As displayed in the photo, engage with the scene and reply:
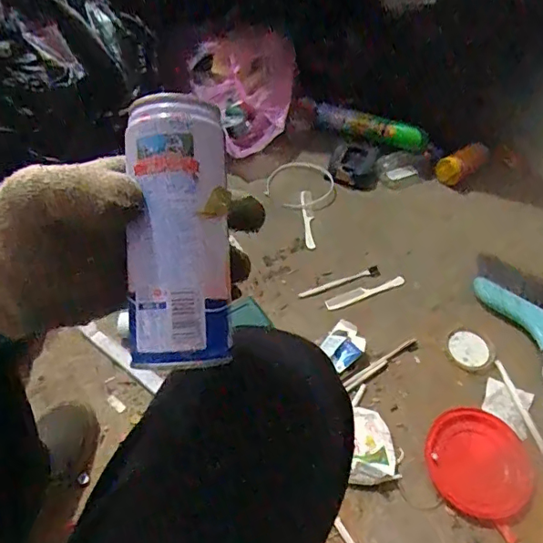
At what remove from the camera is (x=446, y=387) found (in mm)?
808

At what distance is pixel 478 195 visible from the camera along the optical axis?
41.64 inches

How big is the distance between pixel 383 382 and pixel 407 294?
180 millimetres

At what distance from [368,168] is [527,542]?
2.268 ft

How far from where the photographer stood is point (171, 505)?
34.4cm

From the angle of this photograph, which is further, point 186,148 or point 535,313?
point 535,313

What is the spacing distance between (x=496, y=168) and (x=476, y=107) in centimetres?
13.4

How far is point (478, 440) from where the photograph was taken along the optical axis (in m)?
0.768

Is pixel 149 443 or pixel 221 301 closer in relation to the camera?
pixel 221 301

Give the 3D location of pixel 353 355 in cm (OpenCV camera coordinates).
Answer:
(13.5, 13.8, 84.0)

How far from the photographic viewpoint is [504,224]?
3.308 feet

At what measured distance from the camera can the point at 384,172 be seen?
3.436 feet

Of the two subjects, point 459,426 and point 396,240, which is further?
point 396,240

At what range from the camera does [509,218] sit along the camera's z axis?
1021 millimetres

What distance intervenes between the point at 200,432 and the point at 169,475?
3.7 cm

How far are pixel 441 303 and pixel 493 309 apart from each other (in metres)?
0.088

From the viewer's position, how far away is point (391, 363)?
844 millimetres

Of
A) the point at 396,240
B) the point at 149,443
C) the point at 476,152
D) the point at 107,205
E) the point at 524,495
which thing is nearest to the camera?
the point at 107,205

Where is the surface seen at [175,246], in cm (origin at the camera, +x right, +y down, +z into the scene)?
(-4.8, -1.2, 25.5)

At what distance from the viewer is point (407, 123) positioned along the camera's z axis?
103.6 centimetres

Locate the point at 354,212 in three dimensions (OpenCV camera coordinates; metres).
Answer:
(0.166, -0.117, 1.019)

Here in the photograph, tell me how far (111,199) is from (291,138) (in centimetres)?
80.8

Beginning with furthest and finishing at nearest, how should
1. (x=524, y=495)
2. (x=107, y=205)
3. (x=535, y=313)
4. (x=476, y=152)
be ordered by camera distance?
(x=476, y=152)
(x=535, y=313)
(x=524, y=495)
(x=107, y=205)
